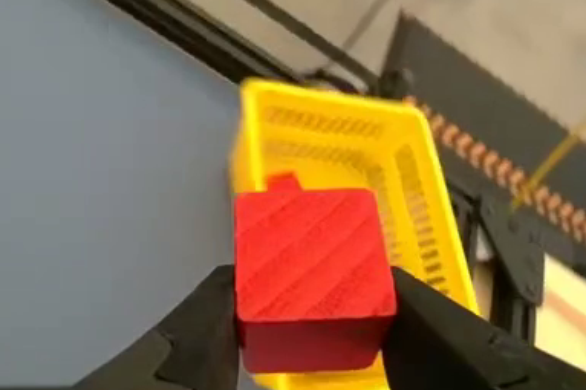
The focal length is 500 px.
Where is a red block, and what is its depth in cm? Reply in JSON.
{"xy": [314, 291], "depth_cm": 9.2}
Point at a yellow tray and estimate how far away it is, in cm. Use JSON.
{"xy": [349, 139], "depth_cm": 29.0}
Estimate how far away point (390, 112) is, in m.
0.277
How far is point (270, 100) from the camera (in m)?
0.257
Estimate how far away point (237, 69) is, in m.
0.319
